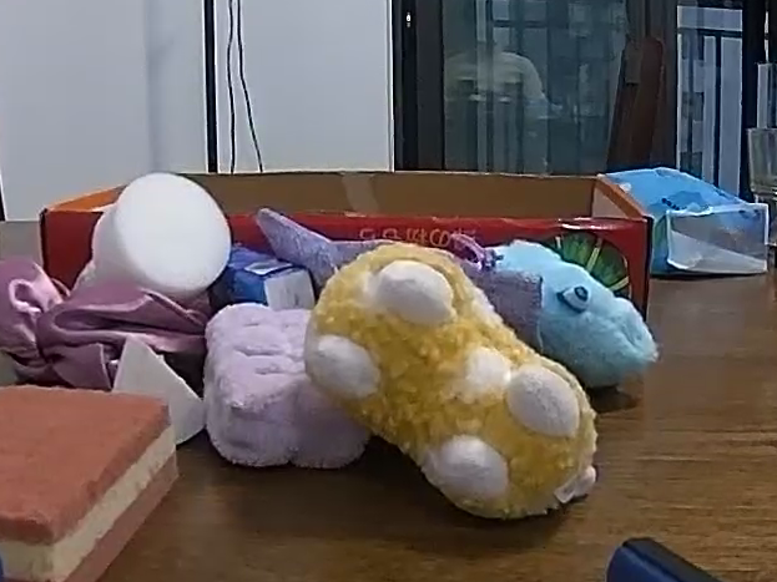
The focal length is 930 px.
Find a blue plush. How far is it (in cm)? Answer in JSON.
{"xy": [594, 319], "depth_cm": 36.6}
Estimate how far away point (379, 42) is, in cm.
208.2
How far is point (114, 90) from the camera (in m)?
2.018
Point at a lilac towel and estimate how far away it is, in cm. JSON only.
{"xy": [270, 388], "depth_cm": 32.1}
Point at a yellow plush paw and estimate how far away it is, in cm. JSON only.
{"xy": [450, 381], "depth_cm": 27.7}
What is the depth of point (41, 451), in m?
0.271
